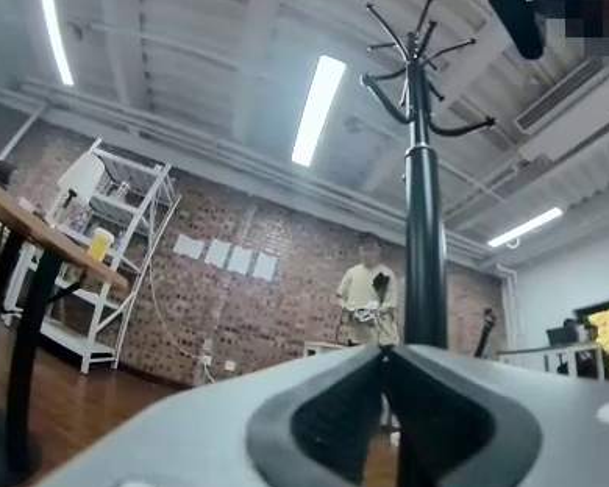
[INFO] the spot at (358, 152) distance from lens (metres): 2.60
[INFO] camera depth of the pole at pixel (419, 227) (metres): 0.27
